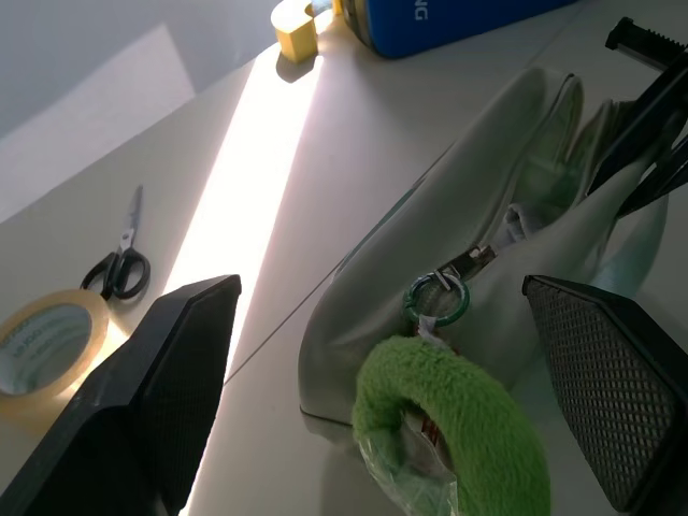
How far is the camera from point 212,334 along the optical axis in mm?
82

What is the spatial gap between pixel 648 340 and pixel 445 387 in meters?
0.04

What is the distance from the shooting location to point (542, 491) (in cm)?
8.3

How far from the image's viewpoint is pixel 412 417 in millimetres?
104

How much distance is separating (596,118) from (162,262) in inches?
14.20

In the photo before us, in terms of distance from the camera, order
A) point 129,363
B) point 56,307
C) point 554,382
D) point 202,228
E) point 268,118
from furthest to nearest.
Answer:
point 268,118 → point 202,228 → point 56,307 → point 554,382 → point 129,363

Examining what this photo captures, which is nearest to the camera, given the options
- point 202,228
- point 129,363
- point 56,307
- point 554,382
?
point 129,363

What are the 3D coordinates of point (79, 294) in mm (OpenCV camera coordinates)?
(-210, 27, 333)

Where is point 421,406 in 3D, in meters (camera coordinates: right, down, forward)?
(0.018, 0.034, 0.097)

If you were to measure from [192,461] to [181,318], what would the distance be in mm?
26

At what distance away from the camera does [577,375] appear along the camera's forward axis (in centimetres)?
8.2

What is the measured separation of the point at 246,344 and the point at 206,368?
261 mm

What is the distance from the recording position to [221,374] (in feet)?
0.29

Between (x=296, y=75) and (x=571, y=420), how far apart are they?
1.914 feet

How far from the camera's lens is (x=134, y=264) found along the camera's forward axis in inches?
15.72

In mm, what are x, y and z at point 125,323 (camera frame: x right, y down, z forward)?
(-188, 54, 361)

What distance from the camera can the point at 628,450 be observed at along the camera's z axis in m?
0.07

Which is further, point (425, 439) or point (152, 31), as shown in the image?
point (152, 31)

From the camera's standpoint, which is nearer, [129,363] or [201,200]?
[129,363]

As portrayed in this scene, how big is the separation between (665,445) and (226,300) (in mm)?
81

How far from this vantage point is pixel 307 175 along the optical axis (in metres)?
0.44

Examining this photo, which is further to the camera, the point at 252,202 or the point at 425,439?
the point at 252,202

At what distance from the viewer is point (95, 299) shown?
1.072 feet
